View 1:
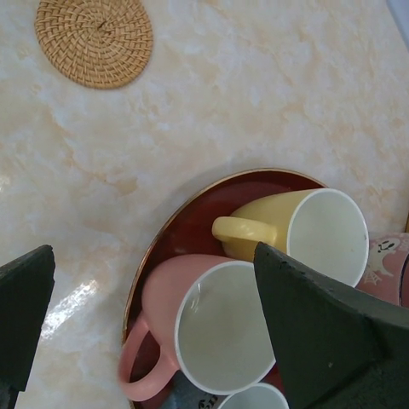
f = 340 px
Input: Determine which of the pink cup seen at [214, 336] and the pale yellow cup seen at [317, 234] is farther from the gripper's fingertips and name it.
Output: pale yellow cup
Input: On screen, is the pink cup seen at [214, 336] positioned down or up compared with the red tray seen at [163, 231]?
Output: down
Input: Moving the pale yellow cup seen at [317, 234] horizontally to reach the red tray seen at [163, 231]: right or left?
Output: left
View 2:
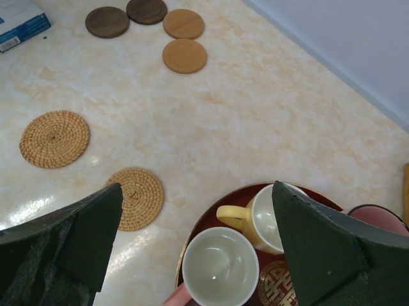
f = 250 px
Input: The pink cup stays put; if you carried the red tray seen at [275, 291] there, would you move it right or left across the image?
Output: right
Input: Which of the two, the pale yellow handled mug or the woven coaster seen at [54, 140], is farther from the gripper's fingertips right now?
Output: woven coaster
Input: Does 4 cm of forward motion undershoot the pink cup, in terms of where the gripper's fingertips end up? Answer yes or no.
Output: Yes.
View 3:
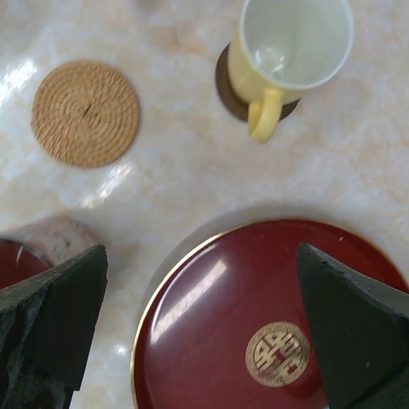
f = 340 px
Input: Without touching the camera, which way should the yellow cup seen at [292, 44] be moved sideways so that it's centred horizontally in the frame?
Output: left
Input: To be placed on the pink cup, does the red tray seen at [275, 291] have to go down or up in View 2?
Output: up
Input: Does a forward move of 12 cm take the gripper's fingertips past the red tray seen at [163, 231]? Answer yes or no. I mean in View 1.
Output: Yes.
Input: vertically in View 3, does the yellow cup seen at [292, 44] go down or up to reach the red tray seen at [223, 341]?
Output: down
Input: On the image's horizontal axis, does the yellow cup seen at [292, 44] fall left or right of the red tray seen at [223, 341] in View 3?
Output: right
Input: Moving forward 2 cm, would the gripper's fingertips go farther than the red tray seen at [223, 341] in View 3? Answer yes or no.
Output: No.
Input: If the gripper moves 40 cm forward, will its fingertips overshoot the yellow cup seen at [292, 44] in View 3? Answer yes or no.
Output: Yes.
